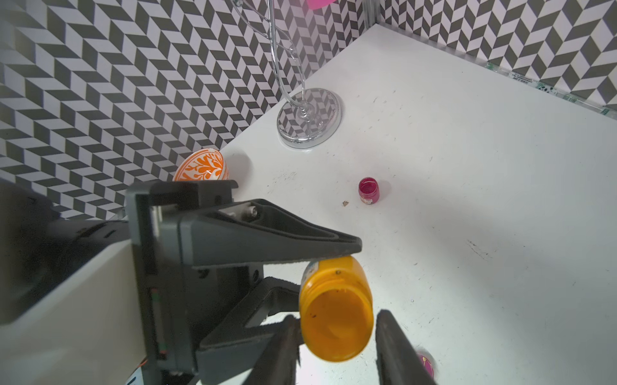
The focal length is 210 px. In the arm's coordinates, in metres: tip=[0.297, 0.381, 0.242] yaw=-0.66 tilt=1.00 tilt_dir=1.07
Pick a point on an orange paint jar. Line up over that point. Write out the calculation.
Orange paint jar: pixel (334, 271)
Going straight down, the gripper lands at: (335, 325)
Error right in the image ~ 0.002 m
Error up in the image ~ 0.020 m
Image right, in the arm's axes = (cos(yaw), sin(yaw)) = (cos(-0.66), sin(-0.66)) = (0.790, -0.613)
Image up, in the arm's axes = (-sin(yaw), cos(yaw)) = (0.613, 0.790)
Move = error right * image right + error up * image up = 0.002 * (0.790, -0.613) + 0.020 * (0.613, 0.790) = (0.014, 0.015) m
Goal = tip + move = (0.297, 0.381) + (0.014, 0.015) = (0.311, 0.396) m
Length of the move = sqrt(0.014**2 + 0.015**2) = 0.021 m
Lined up before moving (within 0.02 m)? 0.021 >= 0.02, so no
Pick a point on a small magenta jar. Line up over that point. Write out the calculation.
Small magenta jar: pixel (368, 191)
Going straight down, the gripper lands at: (335, 325)
Error right in the image ~ 0.018 m
Error up in the image ~ 0.189 m
Image right, in the arm's axes = (cos(yaw), sin(yaw)) = (cos(-0.66), sin(-0.66)) = (0.790, -0.613)
Image up, in the arm's axes = (-sin(yaw), cos(yaw)) = (0.613, 0.790)
Move = error right * image right + error up * image up = 0.018 * (0.790, -0.613) + 0.189 * (0.613, 0.790) = (0.130, 0.138) m
Goal = tip + move = (0.297, 0.381) + (0.130, 0.138) = (0.427, 0.519) m
Length of the move = sqrt(0.130**2 + 0.138**2) = 0.190 m
Lined up before moving (within 0.02 m)? 0.190 >= 0.02, so no
